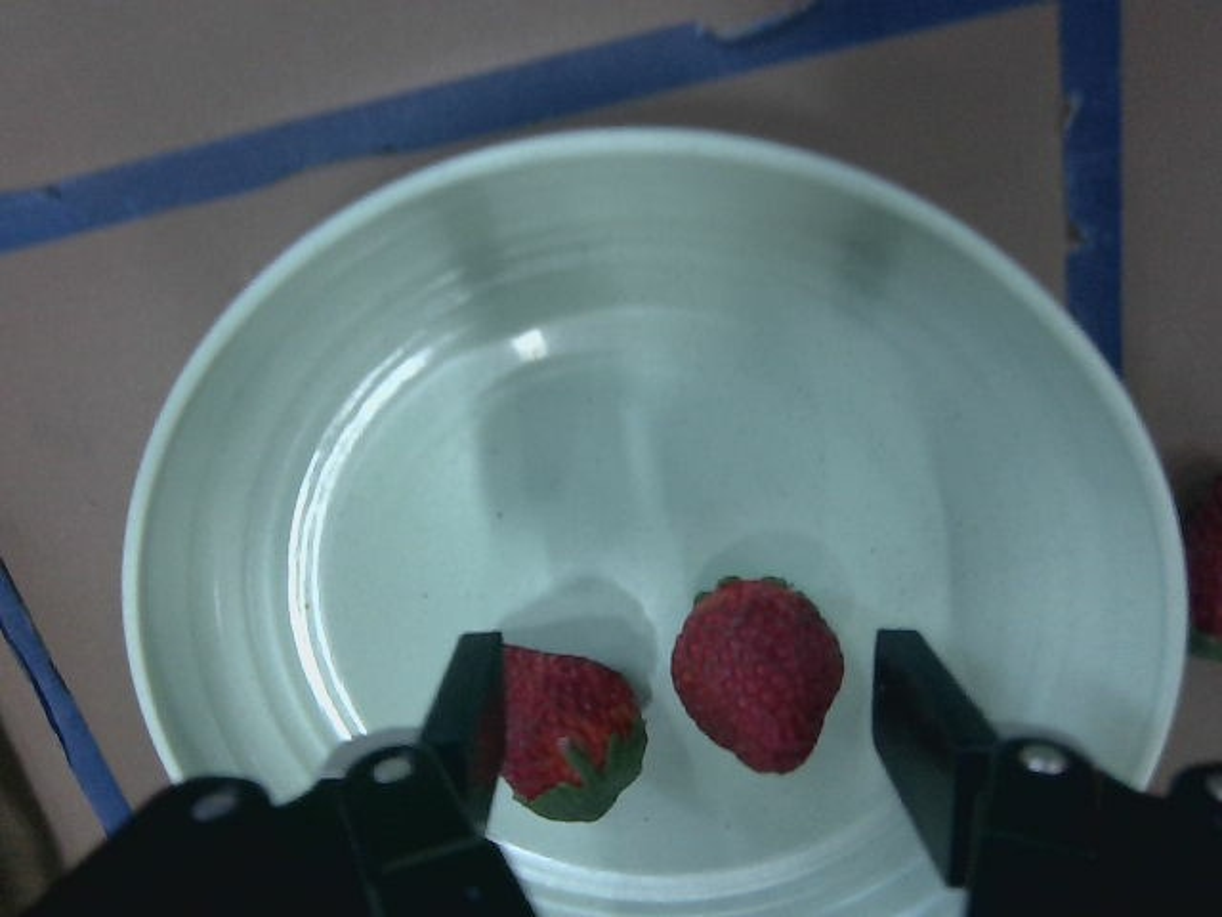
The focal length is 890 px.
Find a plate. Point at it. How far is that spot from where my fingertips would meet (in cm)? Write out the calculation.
Where the fingertips would meet: pixel (690, 672), depth ≈ 15.9 cm
Plate: pixel (579, 377), depth ≈ 16.7 cm
Ahead = object depth − fingertip depth = 16.7 − 15.9 = 0.8 cm
Right of the fingertips ≈ -2.0 cm
Down from the fingertips ≈ -5.3 cm
Straight-line distance = √(ahead² + right² + down²) = √(0.8² + (-2.0)² + (-5.3)²) = 5.7 cm
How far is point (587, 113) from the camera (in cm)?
15.6
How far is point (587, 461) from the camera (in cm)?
17.4
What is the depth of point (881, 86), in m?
0.152
